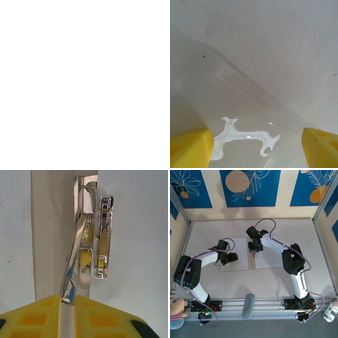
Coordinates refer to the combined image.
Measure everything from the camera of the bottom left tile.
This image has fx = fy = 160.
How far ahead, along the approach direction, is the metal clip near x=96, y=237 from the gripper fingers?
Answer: Close to 0.056 m.
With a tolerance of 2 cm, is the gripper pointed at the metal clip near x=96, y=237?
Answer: No.
